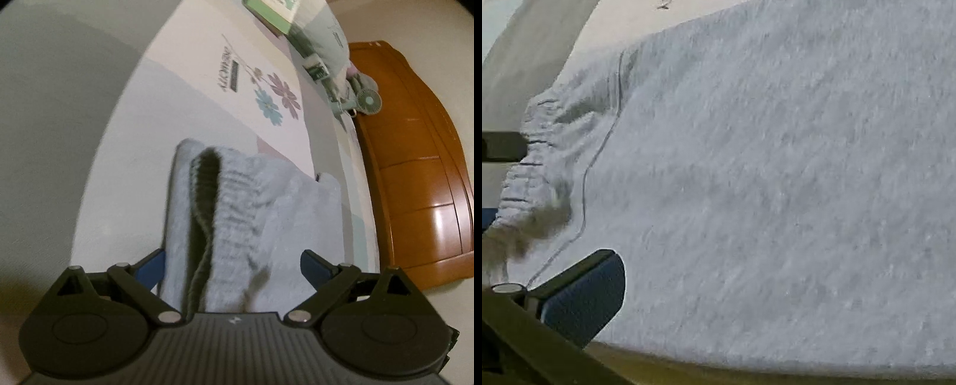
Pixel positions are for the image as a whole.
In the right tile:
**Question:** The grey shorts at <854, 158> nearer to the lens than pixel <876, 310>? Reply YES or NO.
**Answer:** NO

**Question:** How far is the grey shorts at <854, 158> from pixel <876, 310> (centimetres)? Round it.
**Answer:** 7 cm

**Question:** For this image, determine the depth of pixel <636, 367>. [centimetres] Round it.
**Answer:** 24 cm

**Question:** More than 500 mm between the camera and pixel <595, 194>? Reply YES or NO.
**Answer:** NO

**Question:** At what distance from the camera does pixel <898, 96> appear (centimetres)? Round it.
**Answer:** 23 cm

